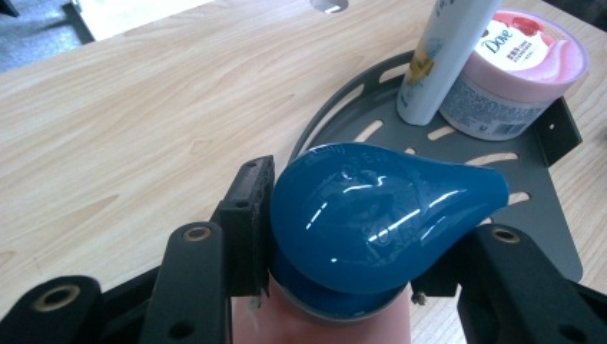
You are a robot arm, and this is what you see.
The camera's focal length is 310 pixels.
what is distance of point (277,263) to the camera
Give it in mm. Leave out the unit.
86

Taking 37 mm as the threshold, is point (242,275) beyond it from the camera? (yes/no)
Yes

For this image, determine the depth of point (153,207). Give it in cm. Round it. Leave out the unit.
24

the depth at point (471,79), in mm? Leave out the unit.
249

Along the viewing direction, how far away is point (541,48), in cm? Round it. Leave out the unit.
25

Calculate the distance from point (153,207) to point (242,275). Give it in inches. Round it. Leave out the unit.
7

